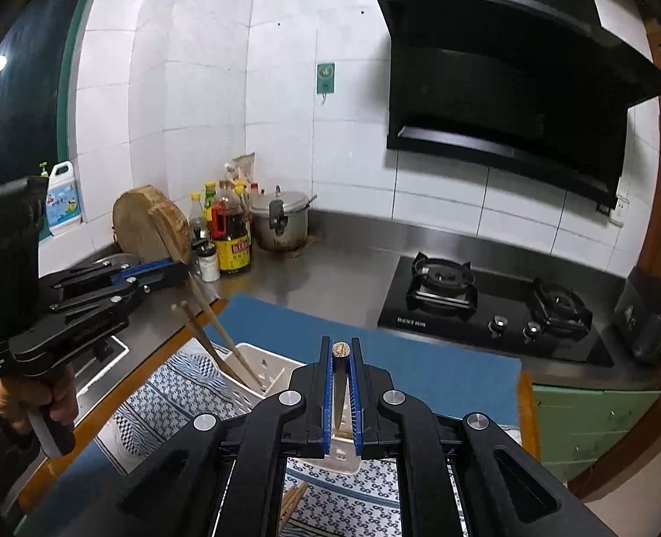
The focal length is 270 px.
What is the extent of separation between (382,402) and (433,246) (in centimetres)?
95.7

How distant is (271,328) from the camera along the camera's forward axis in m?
0.571

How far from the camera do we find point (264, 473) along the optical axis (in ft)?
0.161

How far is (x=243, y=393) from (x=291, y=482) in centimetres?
15.2

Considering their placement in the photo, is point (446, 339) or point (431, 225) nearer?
point (446, 339)

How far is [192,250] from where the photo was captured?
0.759 metres

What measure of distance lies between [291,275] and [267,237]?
19.5 cm

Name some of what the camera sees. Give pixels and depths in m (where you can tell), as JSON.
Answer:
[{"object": "gas hob", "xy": [492, 313]}, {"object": "wooden block", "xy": [151, 223]}, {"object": "blue-and-white patterned cloth", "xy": [168, 387], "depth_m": 0.406}, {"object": "pot", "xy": [279, 223], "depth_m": 0.805}]

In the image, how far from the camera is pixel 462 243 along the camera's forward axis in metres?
0.906

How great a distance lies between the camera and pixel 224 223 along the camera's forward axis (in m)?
0.773

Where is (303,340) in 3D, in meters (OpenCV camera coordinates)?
(-0.055, 0.146, 0.545)

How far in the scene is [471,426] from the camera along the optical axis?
0.059 meters

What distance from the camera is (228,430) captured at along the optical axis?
67mm

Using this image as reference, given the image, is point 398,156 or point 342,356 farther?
point 398,156

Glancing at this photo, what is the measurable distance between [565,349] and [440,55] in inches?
36.80

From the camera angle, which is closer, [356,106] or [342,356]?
[342,356]

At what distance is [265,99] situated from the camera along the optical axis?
952 mm

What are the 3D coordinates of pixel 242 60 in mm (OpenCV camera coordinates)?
(-377, -884, 863)
